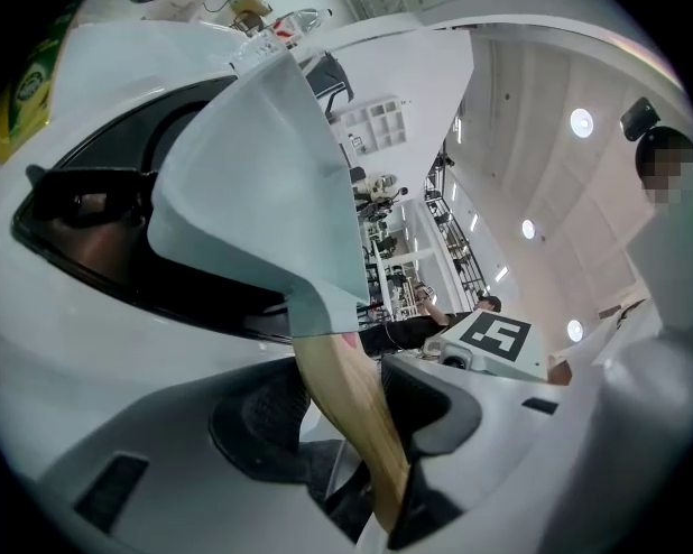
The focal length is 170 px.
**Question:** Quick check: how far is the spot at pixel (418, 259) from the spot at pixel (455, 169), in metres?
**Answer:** 4.440

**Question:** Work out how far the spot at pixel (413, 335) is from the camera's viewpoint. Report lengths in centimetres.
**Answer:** 129.6

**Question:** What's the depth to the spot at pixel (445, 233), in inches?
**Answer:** 228.2

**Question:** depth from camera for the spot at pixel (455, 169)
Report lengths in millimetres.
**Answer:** 5668

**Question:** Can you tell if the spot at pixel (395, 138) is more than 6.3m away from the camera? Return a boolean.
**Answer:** false

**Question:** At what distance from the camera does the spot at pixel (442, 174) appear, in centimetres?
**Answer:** 516.4

